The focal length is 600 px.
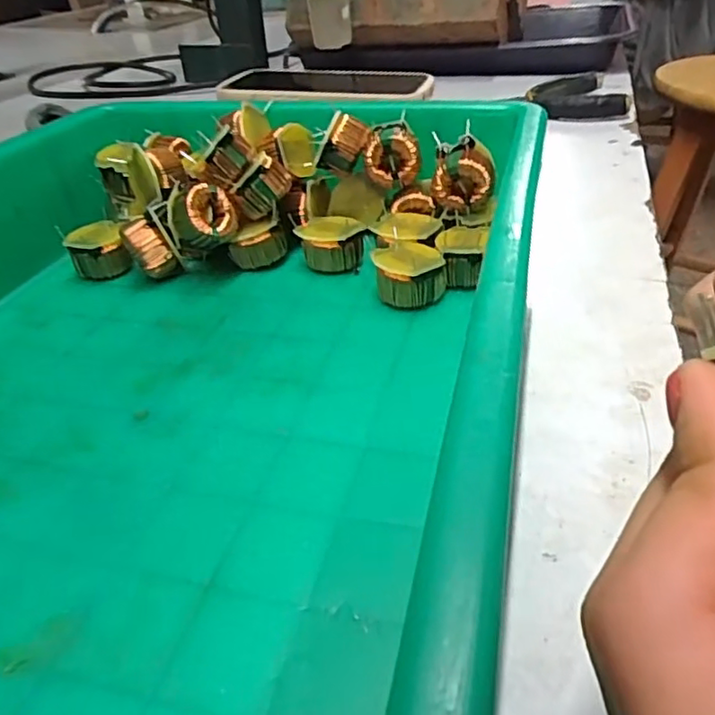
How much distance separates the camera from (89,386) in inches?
8.81

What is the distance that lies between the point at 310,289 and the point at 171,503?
12.9cm

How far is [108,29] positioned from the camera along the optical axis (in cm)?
117.1

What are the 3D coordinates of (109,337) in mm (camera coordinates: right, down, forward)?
(-103, -8, 251)

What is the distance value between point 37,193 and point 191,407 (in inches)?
6.59

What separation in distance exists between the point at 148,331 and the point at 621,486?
187 mm

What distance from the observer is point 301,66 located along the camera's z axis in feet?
2.240

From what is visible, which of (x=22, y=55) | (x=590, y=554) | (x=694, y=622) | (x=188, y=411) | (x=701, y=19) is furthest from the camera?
(x=701, y=19)

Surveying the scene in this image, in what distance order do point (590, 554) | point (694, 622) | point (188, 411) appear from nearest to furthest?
point (694, 622)
point (590, 554)
point (188, 411)

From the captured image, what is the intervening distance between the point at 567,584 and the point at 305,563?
0.213 feet

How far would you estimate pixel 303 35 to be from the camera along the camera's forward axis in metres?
0.627

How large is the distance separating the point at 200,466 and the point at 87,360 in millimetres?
85

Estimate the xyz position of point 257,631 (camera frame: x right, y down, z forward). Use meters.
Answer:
(-0.023, 0.064, 0.142)

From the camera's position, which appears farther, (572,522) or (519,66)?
(519,66)

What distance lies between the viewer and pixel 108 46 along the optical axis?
116.5 centimetres

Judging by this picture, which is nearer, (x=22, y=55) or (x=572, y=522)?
(x=572, y=522)

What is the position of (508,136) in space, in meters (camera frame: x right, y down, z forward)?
(0.069, -0.100, 0.275)

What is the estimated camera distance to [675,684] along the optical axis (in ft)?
0.205

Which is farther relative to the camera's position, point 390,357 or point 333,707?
point 390,357

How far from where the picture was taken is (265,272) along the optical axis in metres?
0.288

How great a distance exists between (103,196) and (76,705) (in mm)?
273

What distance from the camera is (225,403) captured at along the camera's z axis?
0.689 ft

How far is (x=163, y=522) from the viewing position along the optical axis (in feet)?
0.553
